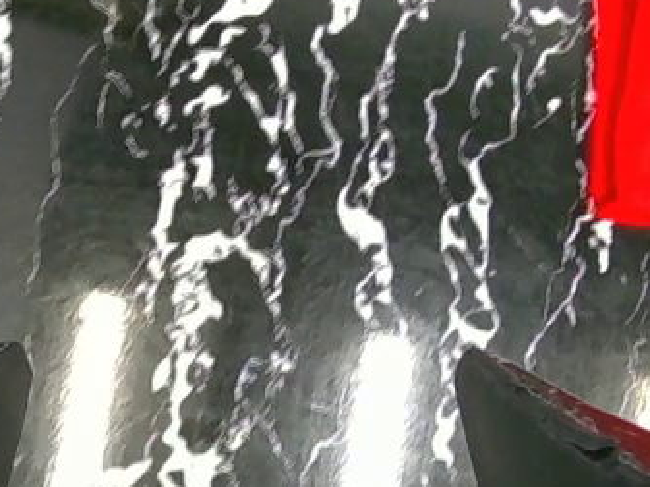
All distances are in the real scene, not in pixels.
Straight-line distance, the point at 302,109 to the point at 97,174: eleven centimetres.
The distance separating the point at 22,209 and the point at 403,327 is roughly twenty centimetres.
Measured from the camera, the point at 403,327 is thirty-nine centimetres away.
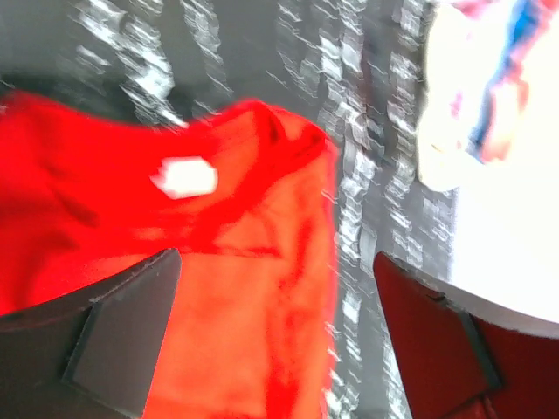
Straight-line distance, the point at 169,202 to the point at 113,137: four centimetres.
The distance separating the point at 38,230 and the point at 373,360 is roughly forty-one centimetres.
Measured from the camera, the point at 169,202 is nineteen centimetres away.
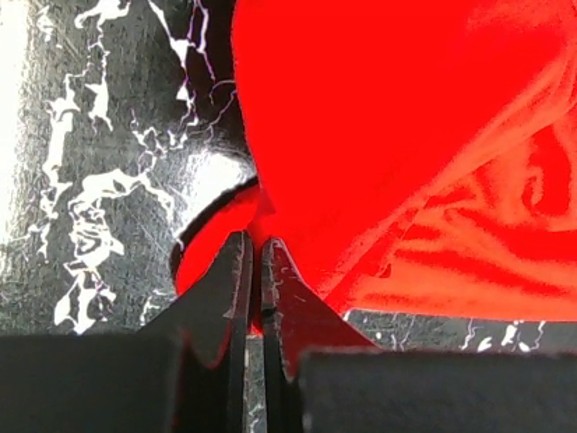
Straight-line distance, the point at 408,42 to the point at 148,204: fourteen centimetres.
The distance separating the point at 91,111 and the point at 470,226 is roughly twenty centimetres.
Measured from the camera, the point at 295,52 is twenty centimetres away.
